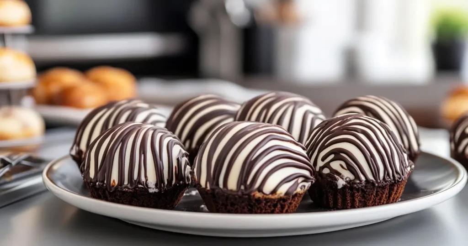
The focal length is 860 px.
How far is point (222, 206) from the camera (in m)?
0.470
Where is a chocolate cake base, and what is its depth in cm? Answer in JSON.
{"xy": [248, 202], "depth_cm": 46.3}
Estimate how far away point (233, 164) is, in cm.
46.4
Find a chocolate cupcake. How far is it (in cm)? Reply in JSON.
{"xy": [252, 169], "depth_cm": 46.2}
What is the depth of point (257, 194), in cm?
46.2
